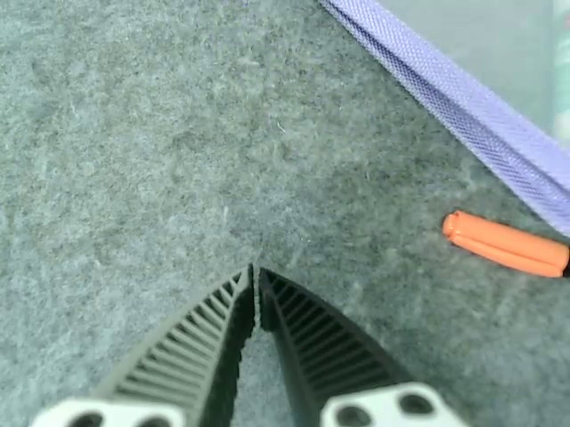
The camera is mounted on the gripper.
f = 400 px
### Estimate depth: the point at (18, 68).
The point at (18, 68) sits about 0.181 m away.

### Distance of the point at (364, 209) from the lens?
0.154 m or so.

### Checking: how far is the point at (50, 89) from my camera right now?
It's 0.177 m away.

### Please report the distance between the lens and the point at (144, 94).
Its depth is about 0.173 m.

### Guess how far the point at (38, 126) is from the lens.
0.172 m or so.

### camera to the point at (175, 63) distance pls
That's 0.176 m.

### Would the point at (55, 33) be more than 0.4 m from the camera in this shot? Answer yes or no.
No.

